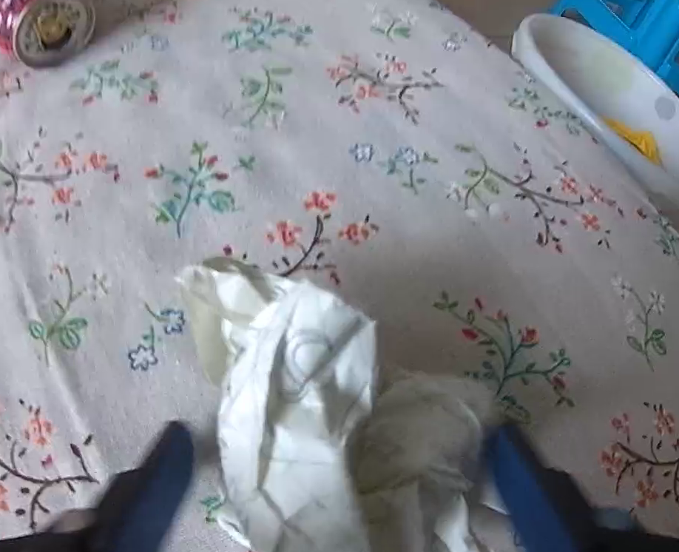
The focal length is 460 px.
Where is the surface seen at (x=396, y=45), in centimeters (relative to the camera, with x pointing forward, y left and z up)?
(21.9, -3.0, 12.3)

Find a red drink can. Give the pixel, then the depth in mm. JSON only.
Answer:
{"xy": [40, 12], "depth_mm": 159}

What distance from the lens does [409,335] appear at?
5.61 inches

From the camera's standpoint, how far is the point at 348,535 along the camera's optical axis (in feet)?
0.245

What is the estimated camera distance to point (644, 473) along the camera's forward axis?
0.406 ft

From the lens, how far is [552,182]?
18.5 cm

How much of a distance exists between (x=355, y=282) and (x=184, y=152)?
0.086 metres

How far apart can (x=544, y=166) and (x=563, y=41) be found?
0.216m

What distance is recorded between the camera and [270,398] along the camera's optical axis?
0.266ft

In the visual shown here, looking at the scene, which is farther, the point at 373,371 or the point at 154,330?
the point at 154,330

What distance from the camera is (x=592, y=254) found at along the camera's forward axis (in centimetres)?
16.8

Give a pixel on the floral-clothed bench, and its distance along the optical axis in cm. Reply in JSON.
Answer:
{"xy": [77, 231], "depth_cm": 14.7}

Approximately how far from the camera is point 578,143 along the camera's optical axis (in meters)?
0.201

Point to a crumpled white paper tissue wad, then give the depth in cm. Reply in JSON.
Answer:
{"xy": [299, 423], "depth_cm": 8.0}

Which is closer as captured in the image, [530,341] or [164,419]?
[164,419]

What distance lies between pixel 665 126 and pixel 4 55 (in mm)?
495

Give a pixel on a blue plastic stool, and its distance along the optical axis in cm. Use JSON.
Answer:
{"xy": [665, 1], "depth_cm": 60.2}

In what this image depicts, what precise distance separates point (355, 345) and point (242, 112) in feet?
0.435

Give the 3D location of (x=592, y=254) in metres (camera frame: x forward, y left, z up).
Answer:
(0.168, -0.105, 0.010)

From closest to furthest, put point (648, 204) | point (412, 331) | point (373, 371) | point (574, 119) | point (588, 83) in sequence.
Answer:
point (373, 371)
point (412, 331)
point (648, 204)
point (574, 119)
point (588, 83)

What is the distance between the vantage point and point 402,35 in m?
0.224
